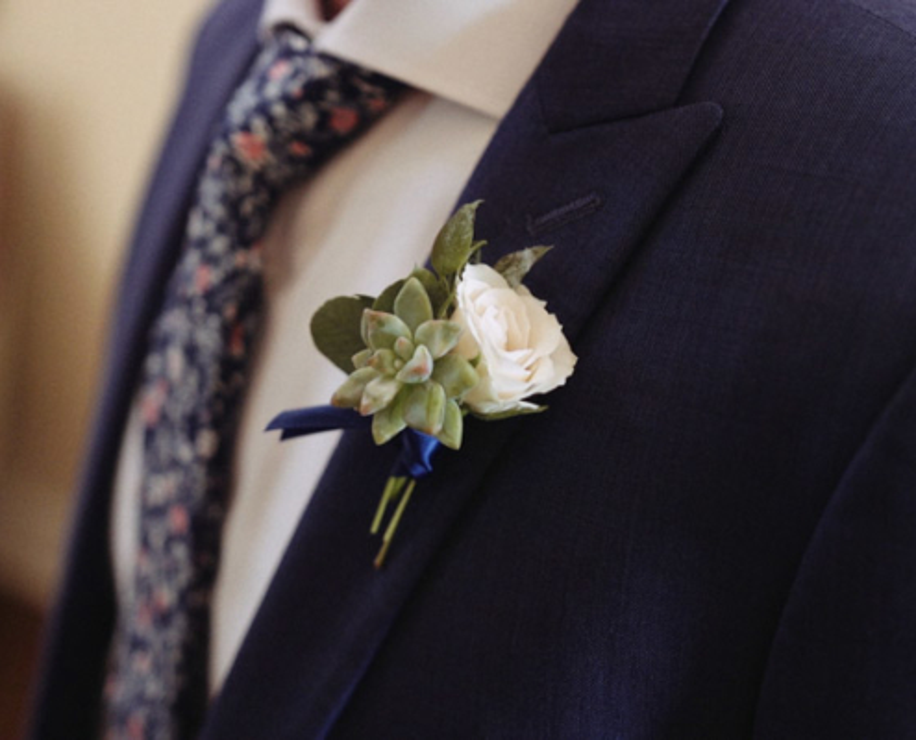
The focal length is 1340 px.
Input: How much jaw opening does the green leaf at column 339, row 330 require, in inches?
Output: 0.8 in
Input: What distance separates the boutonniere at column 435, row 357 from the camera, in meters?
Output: 0.371 m
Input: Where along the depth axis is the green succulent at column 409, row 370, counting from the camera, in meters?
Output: 0.364 m
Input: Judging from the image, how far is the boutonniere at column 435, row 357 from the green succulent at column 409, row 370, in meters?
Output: 0.010 m
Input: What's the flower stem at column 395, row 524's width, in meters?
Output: 0.003 m
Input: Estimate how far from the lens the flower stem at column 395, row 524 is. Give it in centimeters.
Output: 42.6 cm
